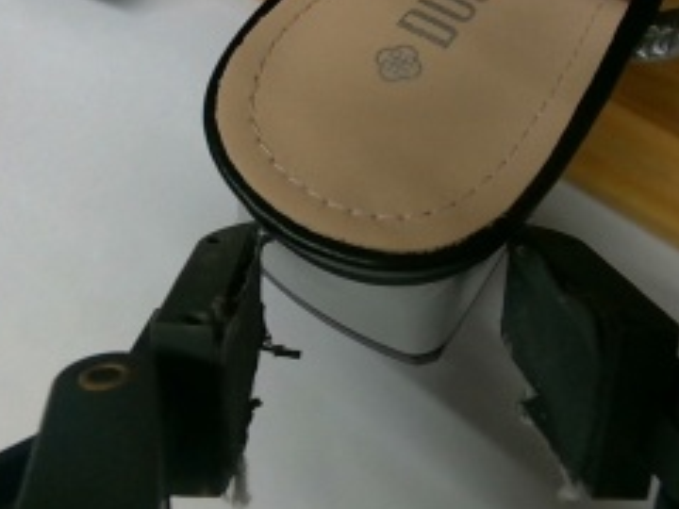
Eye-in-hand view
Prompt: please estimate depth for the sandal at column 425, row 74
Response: 9.5 cm

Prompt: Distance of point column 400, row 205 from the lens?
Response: 8.7 cm

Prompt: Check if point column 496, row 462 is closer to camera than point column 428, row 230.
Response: No

